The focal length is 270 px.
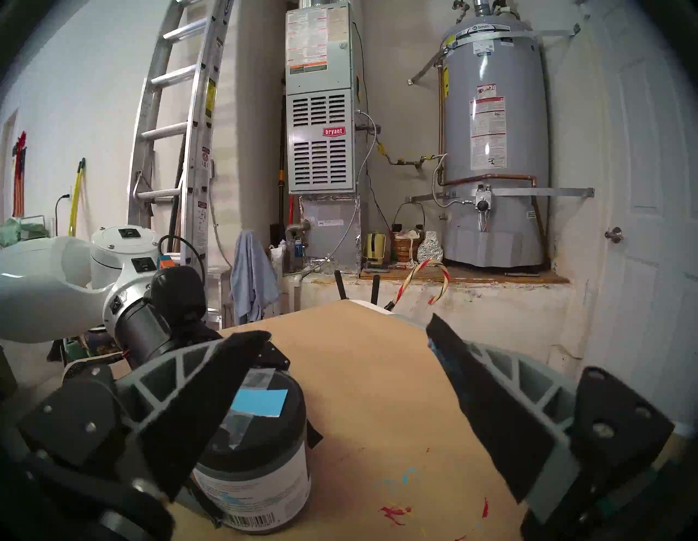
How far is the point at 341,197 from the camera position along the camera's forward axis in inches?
59.53

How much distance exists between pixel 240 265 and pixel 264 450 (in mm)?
1141

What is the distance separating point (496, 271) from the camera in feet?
4.768

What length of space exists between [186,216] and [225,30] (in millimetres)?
1033

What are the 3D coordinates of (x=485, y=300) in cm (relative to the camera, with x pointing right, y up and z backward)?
(72.4, -18.9, -131.5)

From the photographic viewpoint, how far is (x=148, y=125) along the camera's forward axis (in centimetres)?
118.8

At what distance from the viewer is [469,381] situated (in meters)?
0.080

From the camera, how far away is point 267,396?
0.147m

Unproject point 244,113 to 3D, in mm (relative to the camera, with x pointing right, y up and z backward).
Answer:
(-565, 853, -1408)

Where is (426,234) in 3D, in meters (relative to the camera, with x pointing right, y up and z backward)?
(0.528, 0.190, -1.687)

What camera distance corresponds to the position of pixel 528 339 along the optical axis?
4.341ft

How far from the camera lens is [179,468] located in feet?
0.204

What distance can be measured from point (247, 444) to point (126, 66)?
2561 millimetres

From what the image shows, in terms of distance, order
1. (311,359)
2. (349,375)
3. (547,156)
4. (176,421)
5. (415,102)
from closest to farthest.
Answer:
(176,421), (349,375), (311,359), (547,156), (415,102)

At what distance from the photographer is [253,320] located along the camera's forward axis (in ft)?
3.973

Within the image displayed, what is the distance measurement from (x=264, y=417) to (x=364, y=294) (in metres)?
1.284

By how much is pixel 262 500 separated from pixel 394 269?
1.458 m

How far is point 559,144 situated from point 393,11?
164.6cm

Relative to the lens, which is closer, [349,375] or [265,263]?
[349,375]

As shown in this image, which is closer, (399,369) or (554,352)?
(399,369)

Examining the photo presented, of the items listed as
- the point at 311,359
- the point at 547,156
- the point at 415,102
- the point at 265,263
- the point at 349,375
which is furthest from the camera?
the point at 415,102

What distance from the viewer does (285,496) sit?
124mm

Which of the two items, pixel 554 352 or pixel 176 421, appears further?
pixel 554 352
